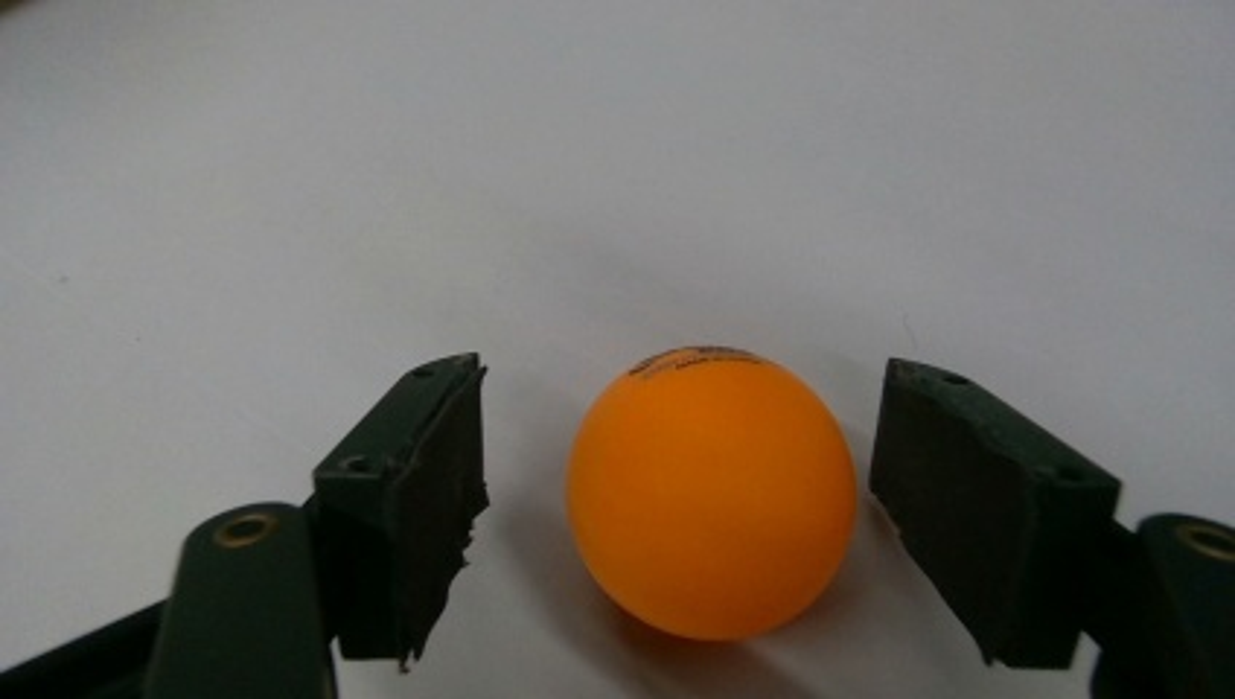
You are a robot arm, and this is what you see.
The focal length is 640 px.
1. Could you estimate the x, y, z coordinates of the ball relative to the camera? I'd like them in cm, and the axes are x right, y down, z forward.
[1.2, 1.7, 7.7]
